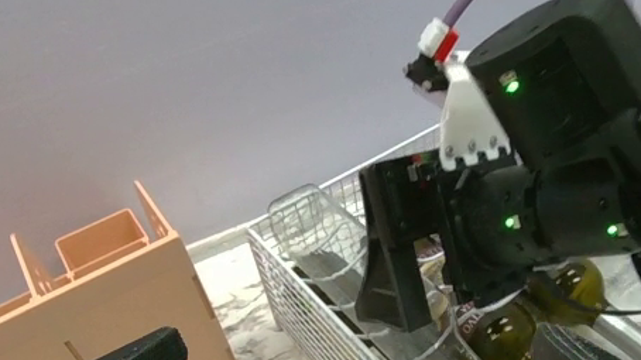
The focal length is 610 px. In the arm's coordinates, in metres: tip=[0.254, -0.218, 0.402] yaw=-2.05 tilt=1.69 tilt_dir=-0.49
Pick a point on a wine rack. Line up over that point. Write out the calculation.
Wine rack: pixel (325, 318)
Where the gripper would land: below the image
Offset right in the image ≈ -0.054 m
Offset up in the image ≈ 0.223 m
Image right, in the arm's axes = (cos(yaw), sin(yaw)) = (cos(-2.05), sin(-2.05)) = (-0.461, -0.887)
Image up, in the arm's axes = (-sin(yaw), cos(yaw)) = (0.887, -0.461)
Move = offset right × image right + offset up × image up = -0.054 × (-0.461, -0.887) + 0.223 × (0.887, -0.461) = (0.223, -0.055) m
Goal = tip + move = (0.254, -0.218) + (0.223, -0.055) = (0.477, -0.273) m
Distance to move = √(0.223² + (-0.055)²) = 0.230 m
Lined up to begin with (within 0.02 m)? 0.230 ≥ 0.02, so no
